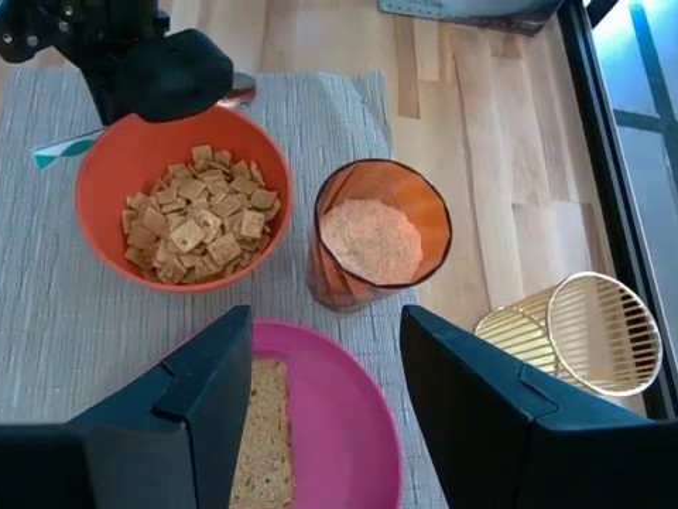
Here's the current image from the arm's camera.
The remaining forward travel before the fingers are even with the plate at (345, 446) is 16.7 cm.
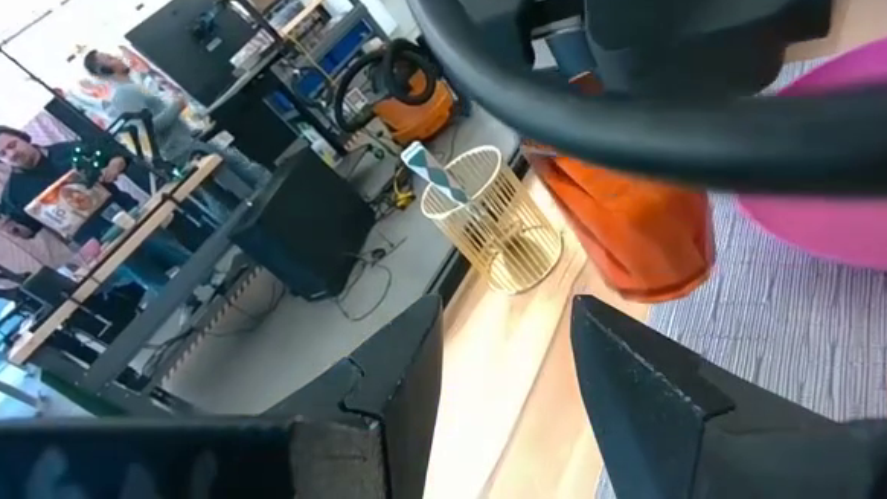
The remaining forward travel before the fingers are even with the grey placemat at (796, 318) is 14.3 cm.
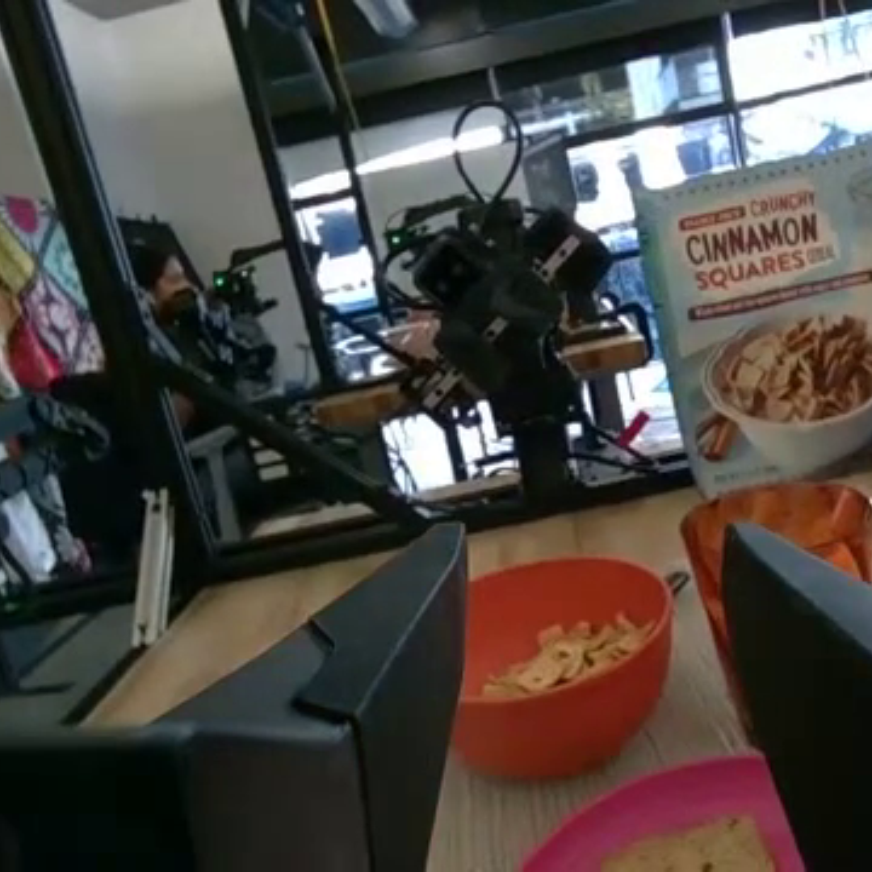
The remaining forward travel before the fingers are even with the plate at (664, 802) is 16.5 cm.
